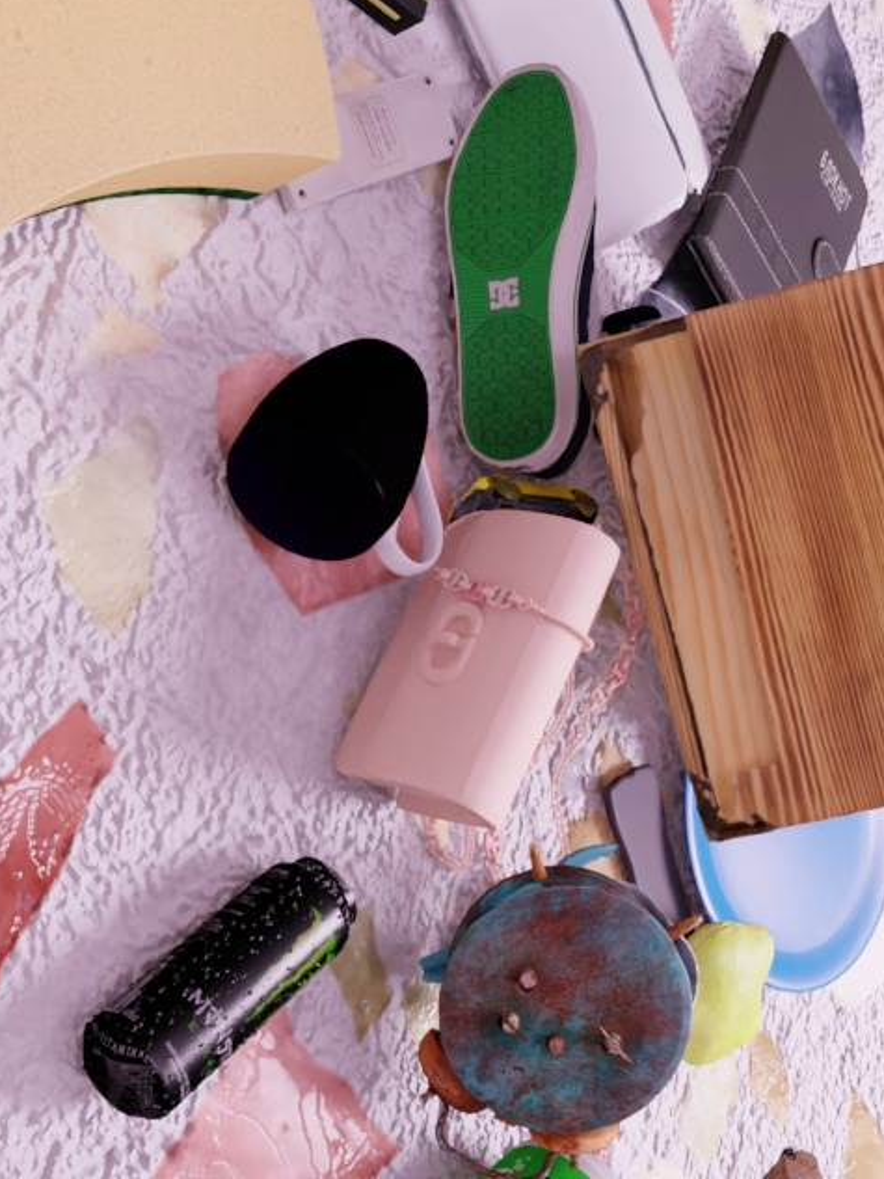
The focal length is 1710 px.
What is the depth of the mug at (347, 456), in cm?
85.2
